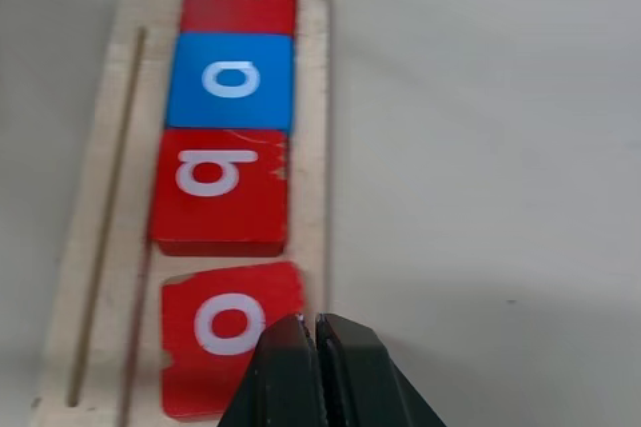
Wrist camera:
1. The wooden tray at <94, 398> is where the letter blocks has to end up. Which way does it move, left or right?
left
2. With an aperture of 10 millimetres, is the gripper wide enough for the letter blocks?
no
3. which way does the wooden tray at <94, 398> move in the image to get to the letter blocks, up or down?
up
